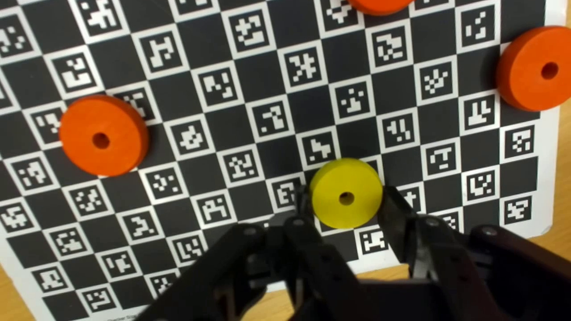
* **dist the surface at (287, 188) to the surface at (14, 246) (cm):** 15
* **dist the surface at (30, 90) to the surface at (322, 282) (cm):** 15
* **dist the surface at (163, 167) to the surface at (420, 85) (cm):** 13
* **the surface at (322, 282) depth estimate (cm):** 9
